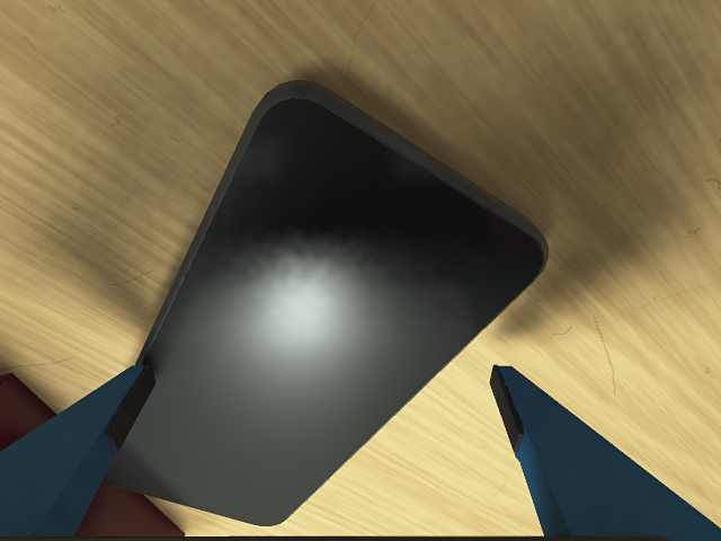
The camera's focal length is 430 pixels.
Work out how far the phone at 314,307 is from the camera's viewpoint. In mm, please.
Around 106mm
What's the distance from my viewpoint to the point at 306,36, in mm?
Around 80mm
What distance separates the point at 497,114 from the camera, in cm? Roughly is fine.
Around 9cm
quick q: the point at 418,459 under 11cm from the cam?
No
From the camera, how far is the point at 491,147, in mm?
Around 92mm
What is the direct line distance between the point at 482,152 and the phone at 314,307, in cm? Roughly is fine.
Around 5cm
